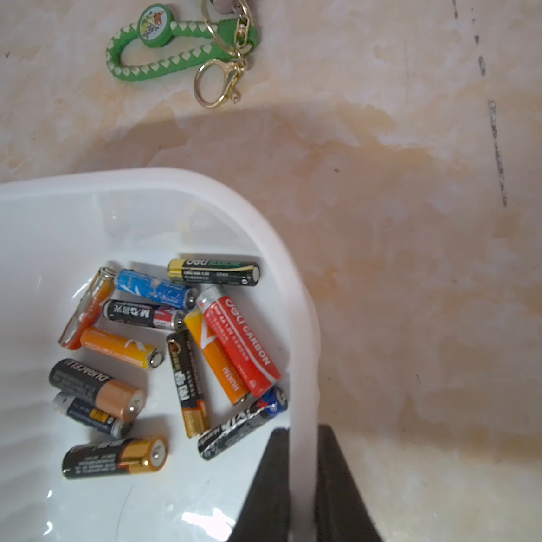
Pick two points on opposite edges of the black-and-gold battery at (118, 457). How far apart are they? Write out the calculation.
Physical size ≈ 5.0 cm
Opposite edges: (62, 463), (167, 452)
Apparent size = √((167 - 62)² + (463 - 452)²) = 106 px
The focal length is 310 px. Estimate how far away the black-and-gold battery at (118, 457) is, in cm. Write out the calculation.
Depth = focal length × physical size / apparent size = 310 × 5.0 / 106 = 14.6 cm
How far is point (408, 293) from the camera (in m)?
0.130
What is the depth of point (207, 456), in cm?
13.7
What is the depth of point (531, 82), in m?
0.127
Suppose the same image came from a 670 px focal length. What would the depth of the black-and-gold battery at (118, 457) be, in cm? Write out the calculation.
Depth = focal length × physical size / apparent size = 670 × 5.0 / 106 = 31.6 cm
